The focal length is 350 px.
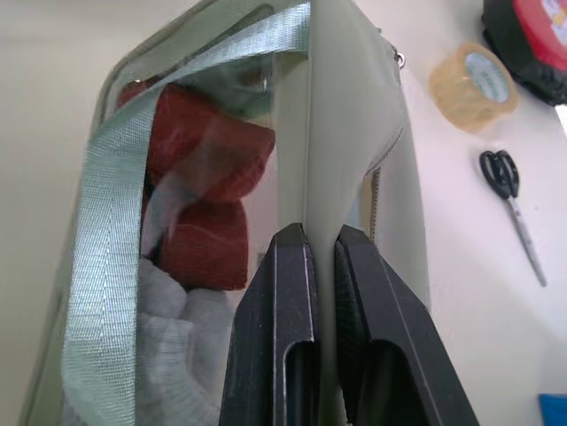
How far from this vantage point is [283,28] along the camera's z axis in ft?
0.339

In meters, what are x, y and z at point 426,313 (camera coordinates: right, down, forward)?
(0.026, 0.018, 0.063)

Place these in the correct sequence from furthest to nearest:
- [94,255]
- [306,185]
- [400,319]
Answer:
[94,255], [306,185], [400,319]

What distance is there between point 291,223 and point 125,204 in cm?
7.2

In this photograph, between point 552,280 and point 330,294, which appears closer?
point 330,294

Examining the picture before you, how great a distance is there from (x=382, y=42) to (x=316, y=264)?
0.082m

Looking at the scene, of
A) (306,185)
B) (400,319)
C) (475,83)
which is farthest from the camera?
(475,83)

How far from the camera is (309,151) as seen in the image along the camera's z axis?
0.288 ft

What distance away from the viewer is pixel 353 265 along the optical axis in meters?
0.069

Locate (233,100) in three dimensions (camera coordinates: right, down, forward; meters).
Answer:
(-0.019, -0.045, 0.141)

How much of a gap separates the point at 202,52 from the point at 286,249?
0.090 meters

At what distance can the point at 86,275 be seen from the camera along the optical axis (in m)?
0.115

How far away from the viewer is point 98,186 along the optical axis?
0.128 meters

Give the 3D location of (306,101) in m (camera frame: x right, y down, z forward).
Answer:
(0.007, -0.030, 0.095)

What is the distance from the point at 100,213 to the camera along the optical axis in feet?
0.409

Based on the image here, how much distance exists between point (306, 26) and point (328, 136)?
0.039 metres

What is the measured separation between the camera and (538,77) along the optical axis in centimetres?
49.7

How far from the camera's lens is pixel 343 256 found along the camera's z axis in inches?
2.86

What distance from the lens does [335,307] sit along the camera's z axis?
7.1 centimetres

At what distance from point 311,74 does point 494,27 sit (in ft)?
1.833

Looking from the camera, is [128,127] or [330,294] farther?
[128,127]

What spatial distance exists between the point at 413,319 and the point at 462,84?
0.423 meters

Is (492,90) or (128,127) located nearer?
(128,127)
